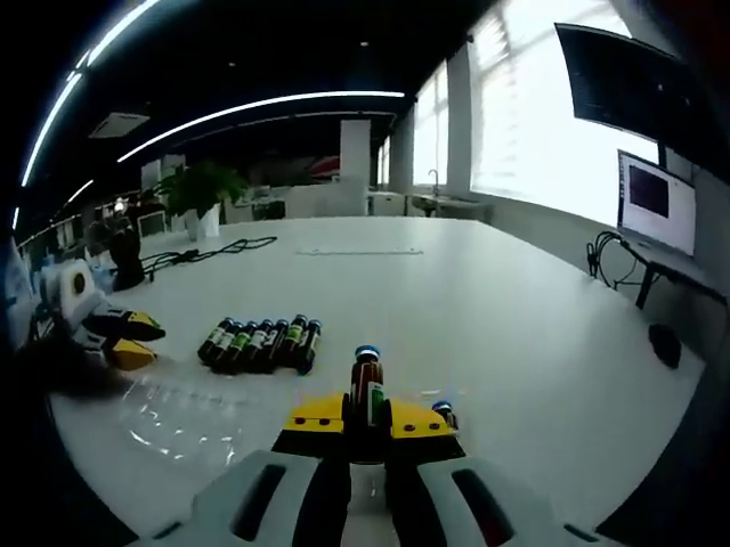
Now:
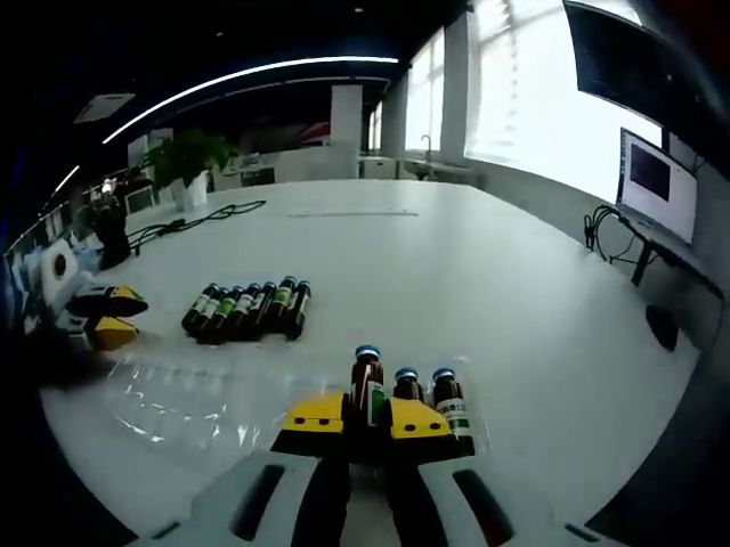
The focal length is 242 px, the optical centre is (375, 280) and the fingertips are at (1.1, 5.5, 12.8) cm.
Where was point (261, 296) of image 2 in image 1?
[274, 333]
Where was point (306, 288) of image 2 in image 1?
[316, 327]
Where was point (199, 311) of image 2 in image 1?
[214, 343]
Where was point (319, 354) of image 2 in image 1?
[328, 386]
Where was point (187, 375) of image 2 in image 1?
[203, 400]
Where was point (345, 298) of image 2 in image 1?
[353, 335]
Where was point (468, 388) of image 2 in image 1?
[464, 419]
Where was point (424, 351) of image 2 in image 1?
[426, 384]
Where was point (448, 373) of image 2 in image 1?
[446, 406]
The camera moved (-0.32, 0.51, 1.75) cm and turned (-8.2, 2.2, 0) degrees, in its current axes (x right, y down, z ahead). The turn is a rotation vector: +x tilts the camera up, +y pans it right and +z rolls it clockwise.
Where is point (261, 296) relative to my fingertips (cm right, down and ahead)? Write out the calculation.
In image 1: (274, 333)
Lens distortion: small
With the camera's turn undone = (274, 333) rotated by (8.2, -2.2, 0) degrees = (265, 298)
Parallax in x = 265 - 261 = 4 px, too small to triangulate
Estimated depth ≈ 21.0 cm
Right of the camera ≈ -10.7 cm
Down from the camera ≈ 1.5 cm
Offset = (right, down, depth) - fingertips = (-10.7, 1.5, 21.0) - (1.1, 5.5, 12.8) = (-11.8, -4.0, 8.2) cm
Would the fingertips close on that exact spot? no
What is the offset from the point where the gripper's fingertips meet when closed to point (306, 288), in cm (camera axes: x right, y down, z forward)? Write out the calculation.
In image 1: (316, 327)
Lens distortion: small
With the camera's turn undone = (316, 327) rotated by (8.2, -2.2, 0) degrees = (307, 292)
Parallax in y = 292 - 288 = 4 px, too small to triangulate
Estimated depth ≈ 22.8 cm
Right of the camera ≈ -6.7 cm
Down from the camera ≈ 0.8 cm
Offset = (right, down, depth) - fingertips = (-6.7, 0.8, 22.8) - (1.1, 5.5, 12.8) = (-7.8, -4.7, 10.0) cm
Would the fingertips close on that exact spot? no
